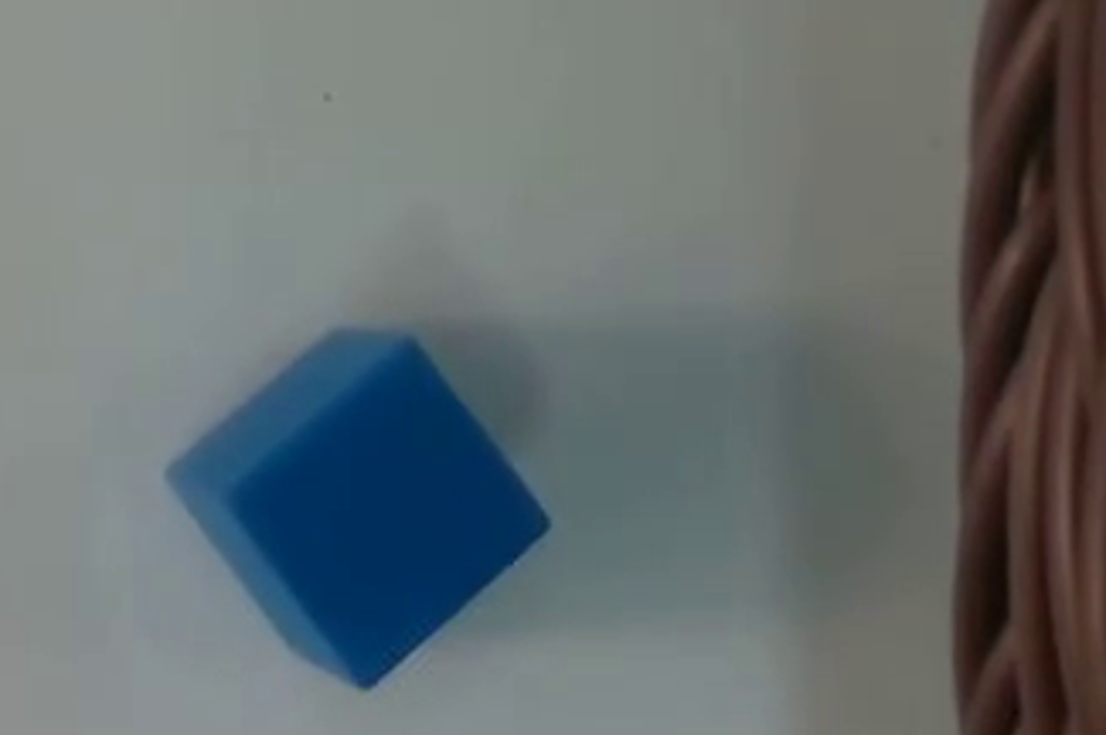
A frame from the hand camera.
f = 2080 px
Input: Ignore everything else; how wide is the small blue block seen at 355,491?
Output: around 34 mm
